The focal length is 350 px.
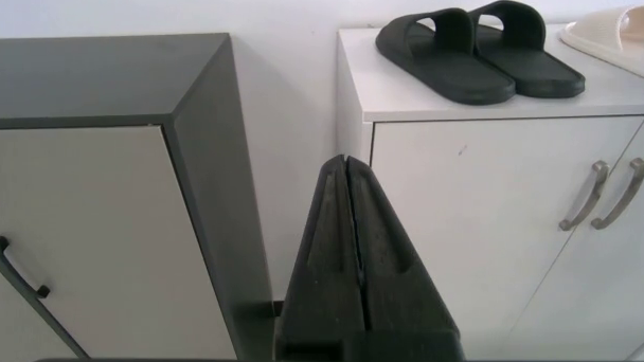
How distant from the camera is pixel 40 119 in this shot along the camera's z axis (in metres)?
0.226

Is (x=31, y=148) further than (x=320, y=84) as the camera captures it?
No

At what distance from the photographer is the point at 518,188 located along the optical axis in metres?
0.266

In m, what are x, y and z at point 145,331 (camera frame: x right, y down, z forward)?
(-0.200, 0.171, 0.386)

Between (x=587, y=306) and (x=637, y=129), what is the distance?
9.21 inches

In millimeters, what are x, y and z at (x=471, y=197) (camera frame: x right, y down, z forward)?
(116, 13, 269)

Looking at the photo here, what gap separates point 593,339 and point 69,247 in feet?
1.924

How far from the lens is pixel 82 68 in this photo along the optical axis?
303 mm

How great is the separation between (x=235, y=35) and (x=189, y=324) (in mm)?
328

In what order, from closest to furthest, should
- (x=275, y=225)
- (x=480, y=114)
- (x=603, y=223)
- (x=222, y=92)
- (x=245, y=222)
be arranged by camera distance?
(x=480, y=114), (x=603, y=223), (x=222, y=92), (x=245, y=222), (x=275, y=225)

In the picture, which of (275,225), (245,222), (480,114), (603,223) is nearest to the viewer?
(480,114)

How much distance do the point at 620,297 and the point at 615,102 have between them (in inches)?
10.11

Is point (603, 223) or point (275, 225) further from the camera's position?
point (275, 225)

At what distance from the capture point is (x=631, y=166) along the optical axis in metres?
0.255

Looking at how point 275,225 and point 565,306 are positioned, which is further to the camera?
point 275,225

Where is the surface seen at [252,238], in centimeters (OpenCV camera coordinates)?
(-10.1, 8.4, 50.4)

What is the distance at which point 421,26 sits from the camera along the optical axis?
1.114 feet

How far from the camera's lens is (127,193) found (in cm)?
26.1

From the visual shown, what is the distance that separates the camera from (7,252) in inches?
11.75

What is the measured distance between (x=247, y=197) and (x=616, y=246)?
405 mm

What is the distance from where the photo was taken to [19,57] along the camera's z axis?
330 millimetres

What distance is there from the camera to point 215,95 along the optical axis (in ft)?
1.073

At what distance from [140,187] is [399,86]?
20.8 cm
